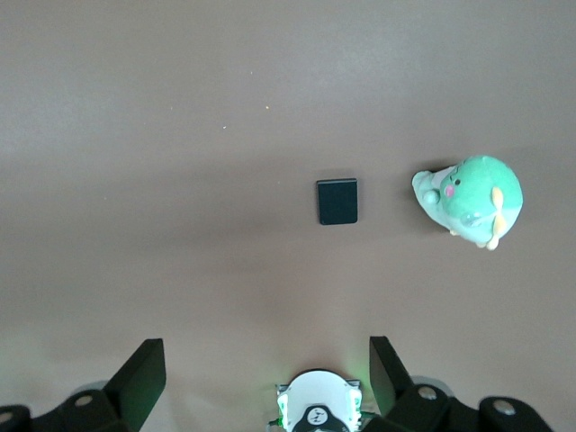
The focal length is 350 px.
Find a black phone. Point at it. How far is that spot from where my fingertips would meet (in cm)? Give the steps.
Where the fingertips would meet: pixel (267, 344), depth ≈ 16.4 cm
Black phone: pixel (338, 201), depth ≈ 63.8 cm
Ahead = object depth - fingertip depth = 63.8 - 16.4 = 47.4 cm
Right of the fingertips ≈ 10.0 cm
Down from the fingertips ≈ -8.9 cm
Distance = √(ahead² + right² + down²) = √(47.4² + 10.0² + (-8.9)²) = 49.3 cm
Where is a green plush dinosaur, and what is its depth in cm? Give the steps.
Location: (472, 199)
Edge pixels: (440, 171), (513, 224)
Apparent size = √((513 - 440)² + (224 - 171)²) = 90 px
True size ≈ 13.1 cm
Depth = focal length × true size / apparent size = 350 × 13.1 / 90 = 50.9 cm
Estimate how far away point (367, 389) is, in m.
0.781
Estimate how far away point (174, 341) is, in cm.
76.6
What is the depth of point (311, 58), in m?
0.575
